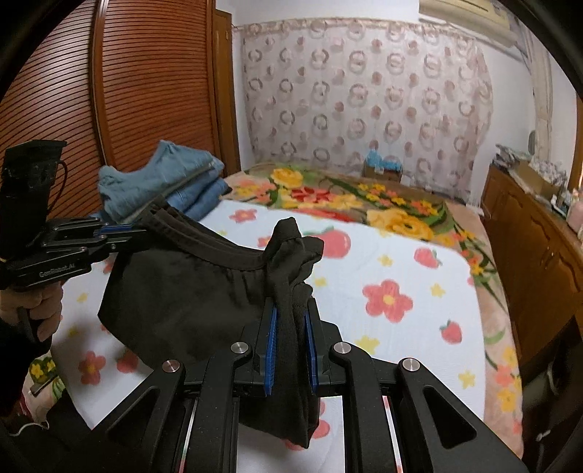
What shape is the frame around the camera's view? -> The view is round, with dark curved corners.
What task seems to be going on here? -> Handling a dark garment
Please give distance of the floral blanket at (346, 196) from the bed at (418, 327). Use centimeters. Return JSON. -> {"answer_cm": 95.1}
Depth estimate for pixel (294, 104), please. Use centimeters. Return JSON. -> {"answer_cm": 174.7}
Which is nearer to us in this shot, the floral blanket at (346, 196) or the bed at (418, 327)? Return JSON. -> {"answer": "bed"}
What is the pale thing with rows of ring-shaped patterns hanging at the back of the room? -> It is a curtain.
